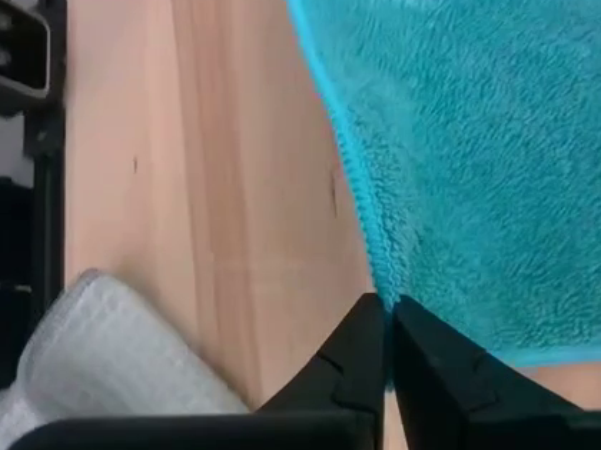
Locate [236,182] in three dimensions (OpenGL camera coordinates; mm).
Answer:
(-24, 17, -188)

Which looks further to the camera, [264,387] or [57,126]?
[57,126]

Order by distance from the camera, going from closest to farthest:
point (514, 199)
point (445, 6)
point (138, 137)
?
point (514, 199), point (445, 6), point (138, 137)

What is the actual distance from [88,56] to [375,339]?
0.733 ft

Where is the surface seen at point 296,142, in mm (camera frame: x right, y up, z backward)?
(-1, 31, -179)

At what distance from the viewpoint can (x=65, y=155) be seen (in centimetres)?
23.4

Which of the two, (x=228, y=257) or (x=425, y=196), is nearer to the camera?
(x=425, y=196)

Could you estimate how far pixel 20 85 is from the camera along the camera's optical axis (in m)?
0.22

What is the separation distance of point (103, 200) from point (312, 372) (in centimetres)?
17.6

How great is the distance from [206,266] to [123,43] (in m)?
0.12

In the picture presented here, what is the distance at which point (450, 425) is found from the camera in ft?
0.21

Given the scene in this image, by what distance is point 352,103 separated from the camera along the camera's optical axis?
0.16 metres

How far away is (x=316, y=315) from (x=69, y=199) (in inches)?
5.34

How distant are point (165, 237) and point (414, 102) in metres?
0.11

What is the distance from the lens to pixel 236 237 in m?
0.18

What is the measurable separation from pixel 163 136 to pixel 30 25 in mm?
87

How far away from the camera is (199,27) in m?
0.21

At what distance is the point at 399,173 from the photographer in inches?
5.90

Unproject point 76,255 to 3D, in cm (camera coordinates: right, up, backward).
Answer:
(-9.8, -1.3, -21.7)

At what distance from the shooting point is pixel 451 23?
15.7 cm

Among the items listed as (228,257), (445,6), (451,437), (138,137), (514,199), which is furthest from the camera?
(138,137)

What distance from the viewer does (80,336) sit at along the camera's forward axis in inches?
7.29

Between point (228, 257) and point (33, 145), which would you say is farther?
point (33, 145)
